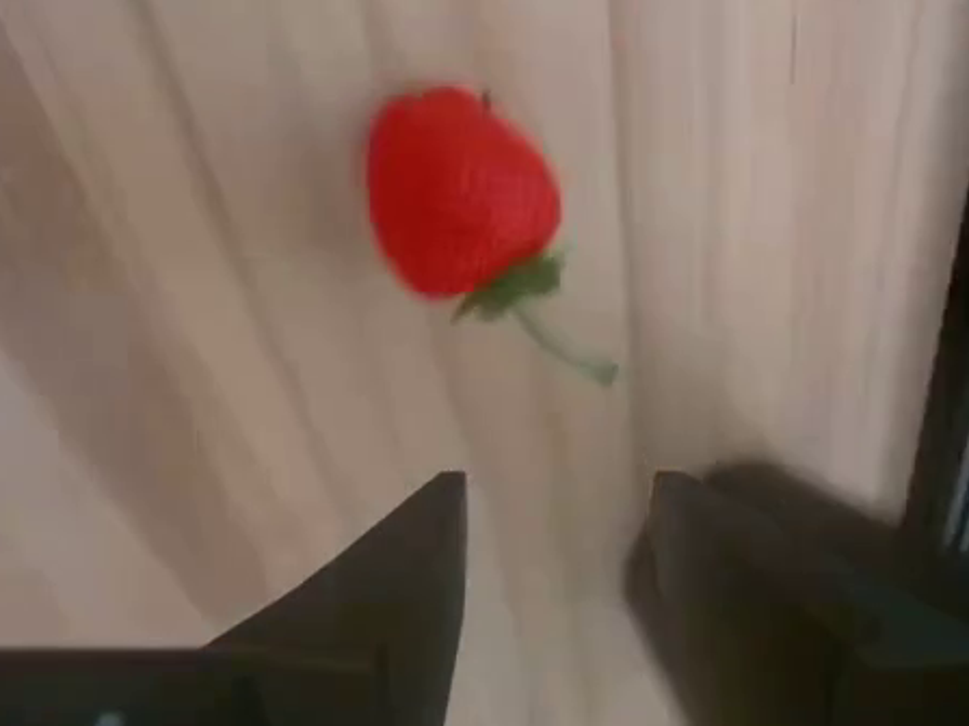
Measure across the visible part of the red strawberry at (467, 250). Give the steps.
True span: about 3.6 cm
Opposite edges: (397, 274), (562, 220)
Apparent span = sqrt((562 - 397)^2 + (274 - 220)^2) = 174 px
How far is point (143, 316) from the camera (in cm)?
15.0
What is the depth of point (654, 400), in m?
0.229
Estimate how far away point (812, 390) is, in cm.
26.2
